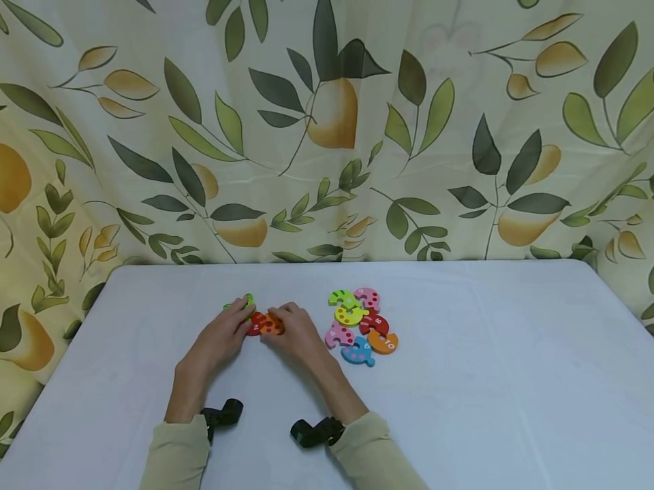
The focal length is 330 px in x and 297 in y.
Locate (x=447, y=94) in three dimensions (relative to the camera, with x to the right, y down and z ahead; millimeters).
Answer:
(161, -227, 467)

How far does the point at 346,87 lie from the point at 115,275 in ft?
2.009

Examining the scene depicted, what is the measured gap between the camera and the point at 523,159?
553mm

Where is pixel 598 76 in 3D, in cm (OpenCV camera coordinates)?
(34.8, -24.1, 46.6)

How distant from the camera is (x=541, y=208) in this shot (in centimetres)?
62.7

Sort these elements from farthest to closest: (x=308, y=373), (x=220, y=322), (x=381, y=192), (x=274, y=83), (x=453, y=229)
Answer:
(x=453, y=229)
(x=381, y=192)
(x=220, y=322)
(x=308, y=373)
(x=274, y=83)

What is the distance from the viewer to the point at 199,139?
473 millimetres

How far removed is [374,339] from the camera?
0.562 meters

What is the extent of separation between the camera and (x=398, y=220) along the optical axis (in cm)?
63.2

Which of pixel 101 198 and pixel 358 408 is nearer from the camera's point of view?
pixel 358 408

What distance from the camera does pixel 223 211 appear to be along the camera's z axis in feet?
1.945

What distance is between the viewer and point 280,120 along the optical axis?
462 mm

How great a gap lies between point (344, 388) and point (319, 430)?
0.224 feet

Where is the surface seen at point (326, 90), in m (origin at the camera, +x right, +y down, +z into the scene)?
(-0.002, -0.239, 0.456)

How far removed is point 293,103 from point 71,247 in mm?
488

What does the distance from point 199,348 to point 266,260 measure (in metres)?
0.269

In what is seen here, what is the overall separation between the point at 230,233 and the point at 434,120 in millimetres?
410

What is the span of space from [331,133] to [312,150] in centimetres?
4.2

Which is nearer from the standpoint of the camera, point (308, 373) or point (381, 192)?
point (308, 373)

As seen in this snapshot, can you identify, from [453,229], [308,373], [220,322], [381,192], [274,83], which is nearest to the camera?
[274,83]

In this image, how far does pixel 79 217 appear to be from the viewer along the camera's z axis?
22.08 inches

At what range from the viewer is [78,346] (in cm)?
54.1

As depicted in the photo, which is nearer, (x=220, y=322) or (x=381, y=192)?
(x=220, y=322)
